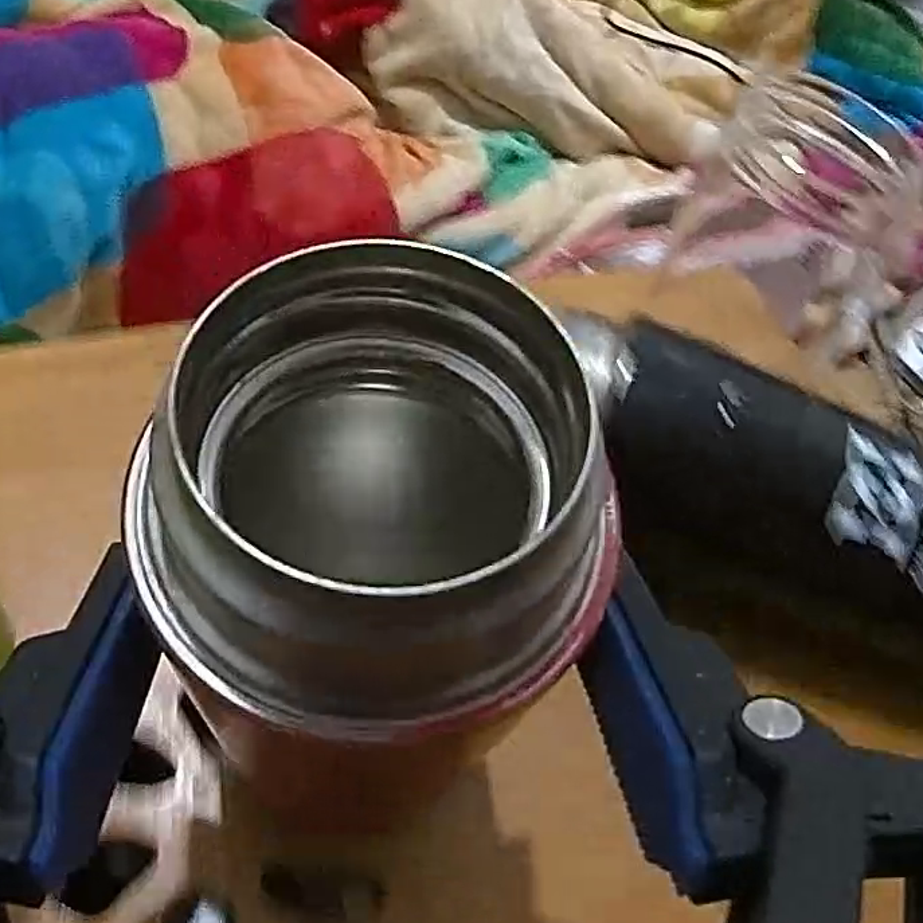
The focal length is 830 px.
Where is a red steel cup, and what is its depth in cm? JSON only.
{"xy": [368, 543], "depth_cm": 11.9}
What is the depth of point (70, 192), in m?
0.394
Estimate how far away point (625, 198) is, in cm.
53.5
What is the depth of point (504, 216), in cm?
51.2
